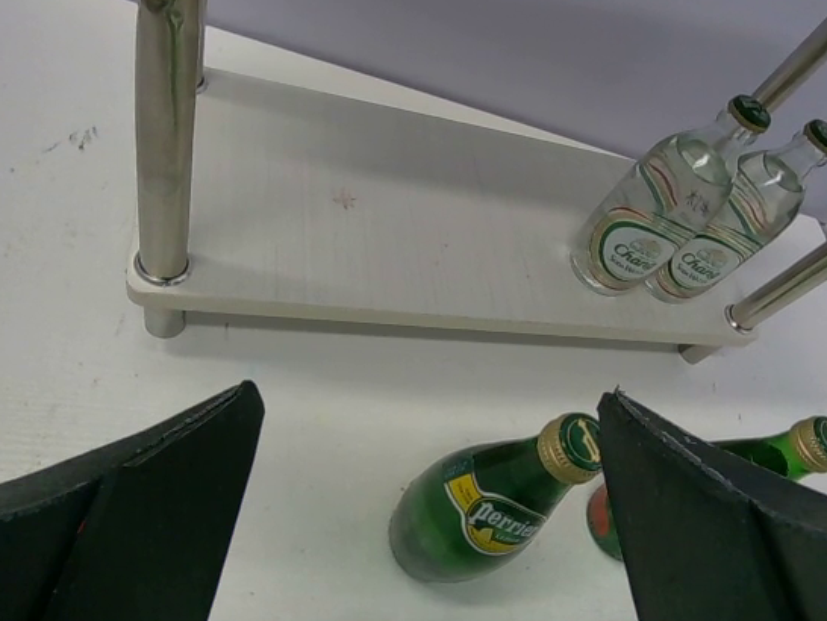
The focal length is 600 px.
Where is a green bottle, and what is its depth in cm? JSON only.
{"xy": [477, 506], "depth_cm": 28.4}
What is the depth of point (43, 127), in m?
0.427
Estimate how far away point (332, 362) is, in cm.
42.4
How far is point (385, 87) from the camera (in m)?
0.598
